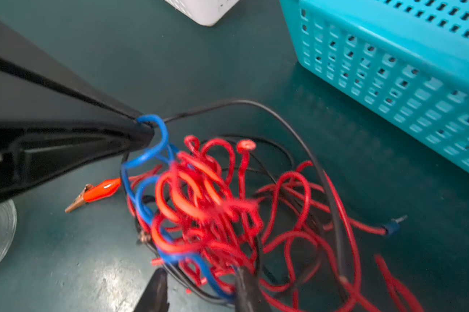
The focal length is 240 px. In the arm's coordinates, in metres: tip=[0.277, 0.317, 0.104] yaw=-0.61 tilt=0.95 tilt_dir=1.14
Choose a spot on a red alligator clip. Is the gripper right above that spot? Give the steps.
Red alligator clip: at (99, 190)
Going straight down, the gripper lands at: (228, 276)
Gap right in the image ≈ -0.110 m
Gap up in the image ≈ 0.065 m
Image right, in the arm's axes = (cos(yaw), sin(yaw)) = (cos(-0.61), sin(-0.61)) = (0.820, -0.573)
Image up, in the arm's axes = (-sin(yaw), cos(yaw)) = (0.573, 0.820)
Move = gap right · image right + gap up · image up = -0.110 · (0.820, -0.573) + 0.065 · (0.573, 0.820) = (-0.053, 0.116) m
New position = tip + move = (0.277, 0.317) + (-0.053, 0.116) = (0.224, 0.433) m
Length of the move = √((-0.053)² + 0.116²) = 0.128 m
Lined up (within 0.02 m)? 0.128 ≥ 0.02, so no
